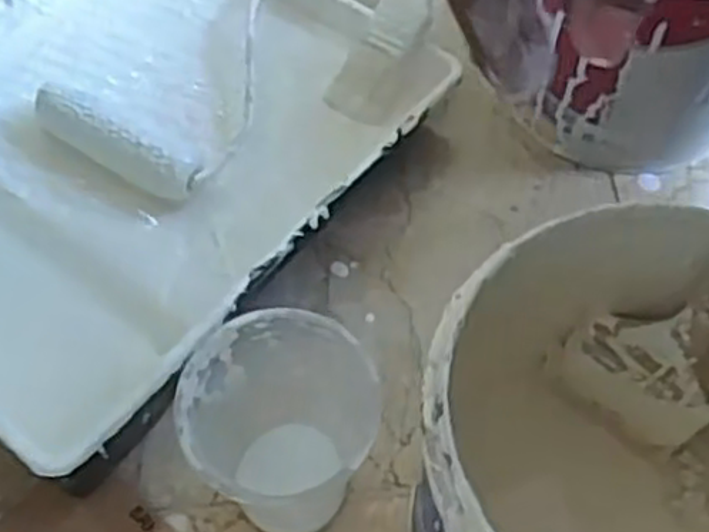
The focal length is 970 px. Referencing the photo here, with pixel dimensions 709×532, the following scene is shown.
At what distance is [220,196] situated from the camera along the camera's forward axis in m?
0.58

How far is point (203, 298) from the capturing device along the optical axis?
554 mm

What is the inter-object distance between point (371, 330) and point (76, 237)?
0.18 meters

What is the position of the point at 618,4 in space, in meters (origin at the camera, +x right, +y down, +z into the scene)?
(0.069, -0.069, 0.252)

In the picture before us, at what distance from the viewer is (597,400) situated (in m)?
0.50

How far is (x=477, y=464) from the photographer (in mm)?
687

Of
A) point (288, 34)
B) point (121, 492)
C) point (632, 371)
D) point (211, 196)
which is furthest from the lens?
point (288, 34)

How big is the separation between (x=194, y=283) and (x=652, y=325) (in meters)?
0.26

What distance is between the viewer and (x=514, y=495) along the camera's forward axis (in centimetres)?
67.8

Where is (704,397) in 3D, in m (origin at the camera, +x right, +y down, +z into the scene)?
(0.164, 0.061, 0.457)

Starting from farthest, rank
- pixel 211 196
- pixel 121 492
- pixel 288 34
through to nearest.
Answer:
pixel 288 34
pixel 211 196
pixel 121 492

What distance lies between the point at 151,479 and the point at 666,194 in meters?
0.37

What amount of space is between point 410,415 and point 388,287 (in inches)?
3.16

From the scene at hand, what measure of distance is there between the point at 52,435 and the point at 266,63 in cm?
27.5

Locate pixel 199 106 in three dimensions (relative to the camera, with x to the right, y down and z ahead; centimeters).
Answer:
(-9.9, -10.2, 61.2)

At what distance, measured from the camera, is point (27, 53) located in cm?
63.4

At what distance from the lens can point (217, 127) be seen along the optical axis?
1.970ft

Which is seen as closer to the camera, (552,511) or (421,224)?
(421,224)

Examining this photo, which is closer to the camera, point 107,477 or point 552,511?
point 107,477

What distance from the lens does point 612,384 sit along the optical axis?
1.587 ft

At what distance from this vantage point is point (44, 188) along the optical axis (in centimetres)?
58.4

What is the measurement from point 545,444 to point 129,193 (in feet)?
1.10

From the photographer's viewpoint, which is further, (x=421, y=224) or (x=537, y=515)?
(x=537, y=515)
